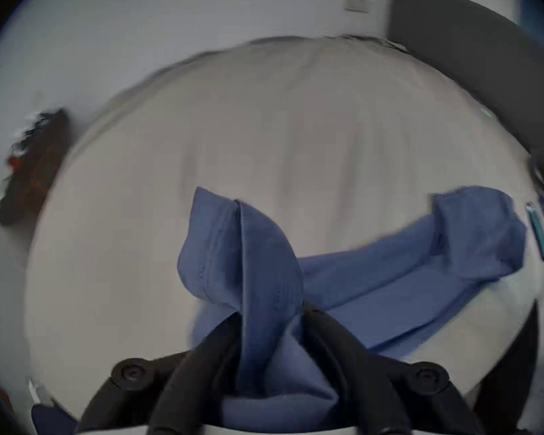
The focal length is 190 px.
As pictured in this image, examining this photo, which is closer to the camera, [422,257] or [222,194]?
[422,257]

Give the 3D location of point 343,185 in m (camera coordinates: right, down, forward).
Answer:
(0.102, -0.046, 0.258)

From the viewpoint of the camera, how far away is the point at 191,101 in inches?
18.80

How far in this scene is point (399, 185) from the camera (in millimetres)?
246

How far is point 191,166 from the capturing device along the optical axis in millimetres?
324

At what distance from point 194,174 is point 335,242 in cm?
25.4

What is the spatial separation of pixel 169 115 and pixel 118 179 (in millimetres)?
239

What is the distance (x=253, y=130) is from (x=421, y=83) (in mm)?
640

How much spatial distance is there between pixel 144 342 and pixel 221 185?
263 mm

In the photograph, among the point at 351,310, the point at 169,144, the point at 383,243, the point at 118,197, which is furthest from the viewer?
the point at 169,144

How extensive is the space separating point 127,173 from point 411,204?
56.4 centimetres

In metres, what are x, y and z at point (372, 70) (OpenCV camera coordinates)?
(0.339, -0.517, 0.469)

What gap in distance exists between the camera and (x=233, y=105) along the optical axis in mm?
412

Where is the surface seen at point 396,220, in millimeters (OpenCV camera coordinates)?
(167, 4, 222)

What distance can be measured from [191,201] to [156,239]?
81 millimetres

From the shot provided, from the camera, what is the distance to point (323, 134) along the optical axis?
1.035 feet

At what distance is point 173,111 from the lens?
46.3cm

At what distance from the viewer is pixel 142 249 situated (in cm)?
25.6

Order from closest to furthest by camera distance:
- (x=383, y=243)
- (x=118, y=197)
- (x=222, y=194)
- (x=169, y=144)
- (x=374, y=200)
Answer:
(x=383, y=243) < (x=374, y=200) < (x=222, y=194) < (x=118, y=197) < (x=169, y=144)

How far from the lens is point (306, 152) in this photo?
29.8 cm

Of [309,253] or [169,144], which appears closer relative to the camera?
[309,253]

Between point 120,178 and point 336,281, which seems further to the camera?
point 120,178

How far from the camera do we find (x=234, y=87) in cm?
47.2
